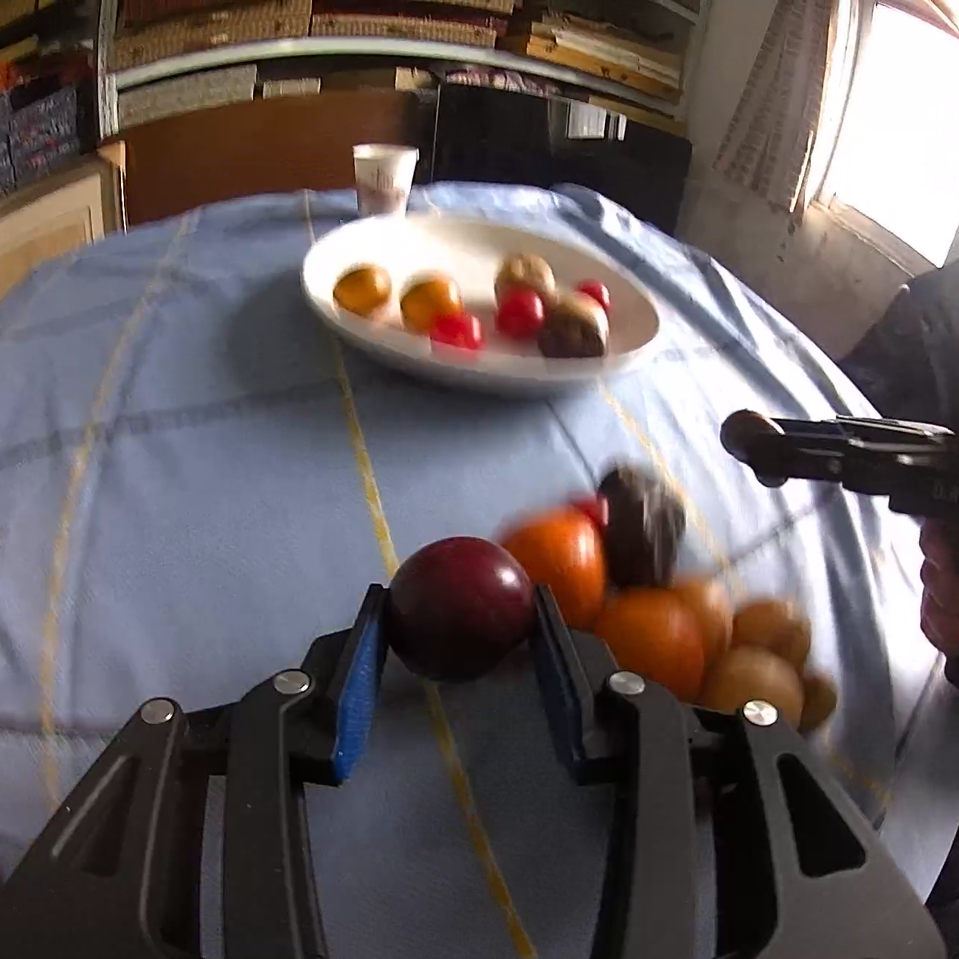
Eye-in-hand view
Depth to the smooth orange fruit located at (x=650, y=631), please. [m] roughly 0.13 meters
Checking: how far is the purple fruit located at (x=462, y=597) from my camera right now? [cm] roughly 10 centimeters
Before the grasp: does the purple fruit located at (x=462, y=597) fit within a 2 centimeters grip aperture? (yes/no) no
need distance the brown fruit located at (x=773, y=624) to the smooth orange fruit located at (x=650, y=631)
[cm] roughly 7 centimeters
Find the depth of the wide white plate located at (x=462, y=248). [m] roughly 0.37 meters
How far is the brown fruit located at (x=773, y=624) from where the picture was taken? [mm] roughly 144 millimeters
